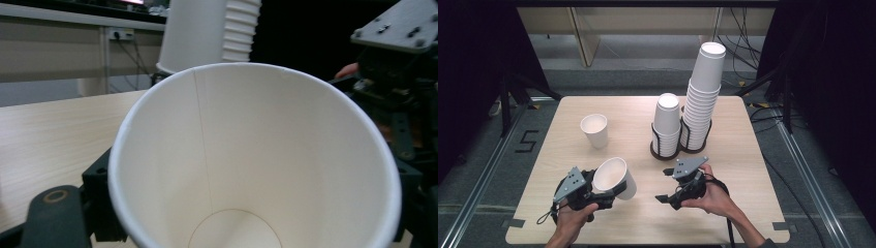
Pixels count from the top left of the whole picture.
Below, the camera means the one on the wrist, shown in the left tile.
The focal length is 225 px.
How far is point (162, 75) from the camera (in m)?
0.275
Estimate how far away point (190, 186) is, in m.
0.122
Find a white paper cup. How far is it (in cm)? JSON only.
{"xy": [255, 159], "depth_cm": 13.0}
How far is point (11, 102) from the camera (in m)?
1.609
